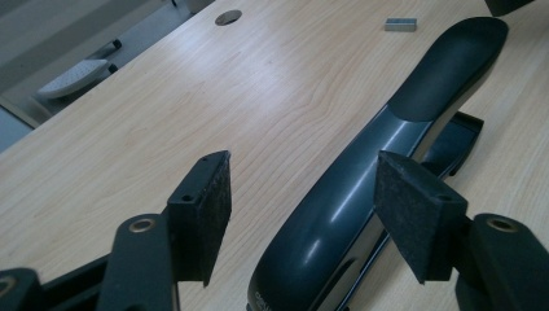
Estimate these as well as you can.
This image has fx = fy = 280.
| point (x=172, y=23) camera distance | 191.0 centimeters |
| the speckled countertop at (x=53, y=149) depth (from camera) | no speckled countertop visible |
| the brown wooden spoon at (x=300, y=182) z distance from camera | not in frame |
